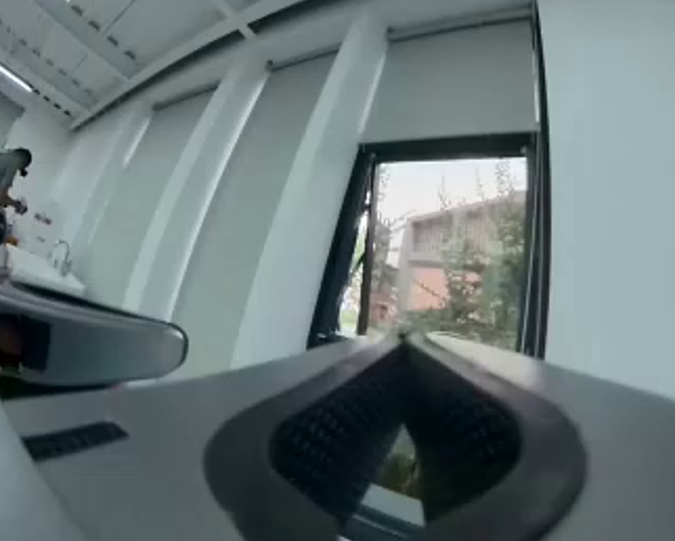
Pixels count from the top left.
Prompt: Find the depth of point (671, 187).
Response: Around 435 mm

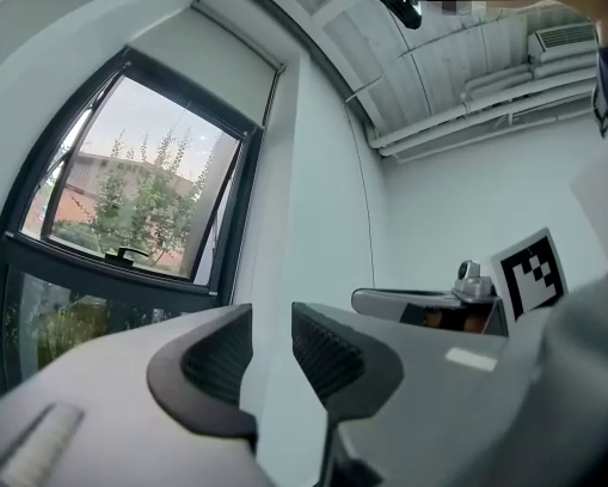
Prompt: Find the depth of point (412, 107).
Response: Around 1464 mm

